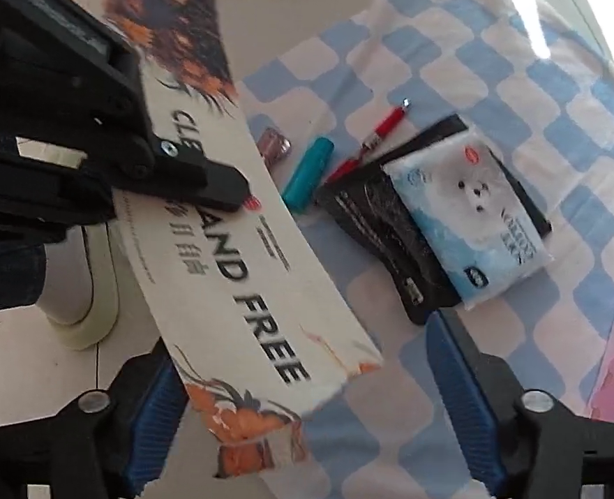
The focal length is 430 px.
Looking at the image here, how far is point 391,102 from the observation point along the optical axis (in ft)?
1.400

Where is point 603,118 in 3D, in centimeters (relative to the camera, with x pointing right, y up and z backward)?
(33.6, 14.1, -38.9)

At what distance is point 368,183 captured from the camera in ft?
1.307

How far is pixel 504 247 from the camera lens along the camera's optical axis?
1.173ft

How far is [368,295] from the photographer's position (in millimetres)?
387

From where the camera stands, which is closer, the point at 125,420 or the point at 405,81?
the point at 125,420

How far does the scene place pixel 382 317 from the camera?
0.378m

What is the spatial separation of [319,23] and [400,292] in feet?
1.097

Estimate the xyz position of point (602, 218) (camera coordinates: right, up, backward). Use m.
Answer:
(0.296, 0.025, -0.361)

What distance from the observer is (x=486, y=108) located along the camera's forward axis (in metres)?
0.430

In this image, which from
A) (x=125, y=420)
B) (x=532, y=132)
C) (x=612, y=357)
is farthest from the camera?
(x=532, y=132)

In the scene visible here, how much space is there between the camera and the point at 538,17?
18.56 inches

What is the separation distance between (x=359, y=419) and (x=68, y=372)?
31.2 centimetres

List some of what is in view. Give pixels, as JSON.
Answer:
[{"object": "flat printed bag", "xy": [255, 292]}]

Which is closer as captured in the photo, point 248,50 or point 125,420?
point 125,420

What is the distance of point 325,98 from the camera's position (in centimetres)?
43.6

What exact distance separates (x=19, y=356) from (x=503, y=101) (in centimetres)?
65.0

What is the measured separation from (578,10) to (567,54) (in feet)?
0.346
